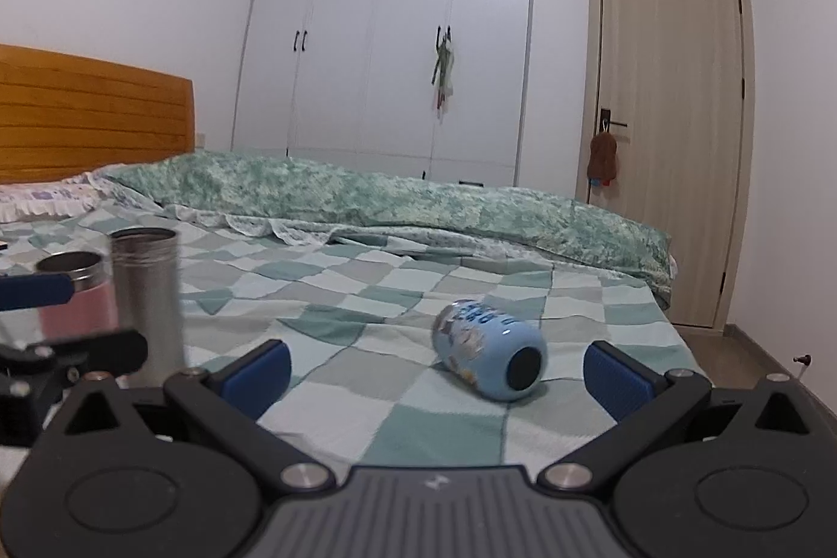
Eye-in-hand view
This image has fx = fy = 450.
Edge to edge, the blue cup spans 79mm.
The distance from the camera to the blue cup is 396mm.
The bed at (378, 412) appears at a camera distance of 359mm.
